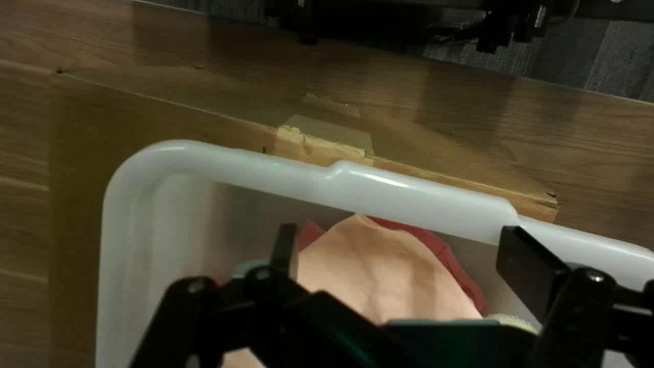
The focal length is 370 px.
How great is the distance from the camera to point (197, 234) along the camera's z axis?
251mm

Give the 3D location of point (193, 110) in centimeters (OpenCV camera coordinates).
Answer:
(-9.0, -5.1, 25.0)

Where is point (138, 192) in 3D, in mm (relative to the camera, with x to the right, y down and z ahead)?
(-84, 3, 166)

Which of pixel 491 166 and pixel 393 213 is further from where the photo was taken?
pixel 491 166

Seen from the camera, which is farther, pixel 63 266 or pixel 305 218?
pixel 63 266

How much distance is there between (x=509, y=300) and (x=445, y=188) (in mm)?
154

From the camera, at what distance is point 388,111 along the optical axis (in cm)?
51.1

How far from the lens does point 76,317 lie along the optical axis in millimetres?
306

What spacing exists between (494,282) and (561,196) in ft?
1.116

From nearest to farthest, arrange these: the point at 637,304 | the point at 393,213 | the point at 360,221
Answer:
the point at 637,304 < the point at 393,213 < the point at 360,221

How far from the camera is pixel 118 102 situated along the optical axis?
0.250m

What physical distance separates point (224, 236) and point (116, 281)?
93mm

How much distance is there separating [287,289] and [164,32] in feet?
1.633

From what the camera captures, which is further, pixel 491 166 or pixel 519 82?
pixel 519 82

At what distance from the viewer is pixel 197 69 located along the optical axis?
48.3cm

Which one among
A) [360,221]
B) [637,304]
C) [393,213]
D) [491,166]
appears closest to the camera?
[637,304]

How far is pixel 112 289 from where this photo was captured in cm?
17.7

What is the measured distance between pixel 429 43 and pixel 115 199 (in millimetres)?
447

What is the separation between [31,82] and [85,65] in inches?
3.08

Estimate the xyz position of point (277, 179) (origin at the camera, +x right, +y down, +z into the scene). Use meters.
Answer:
(-0.022, -0.003, 0.159)

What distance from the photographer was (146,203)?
0.174 m

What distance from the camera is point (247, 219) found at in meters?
0.265

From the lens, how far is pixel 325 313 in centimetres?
9.0
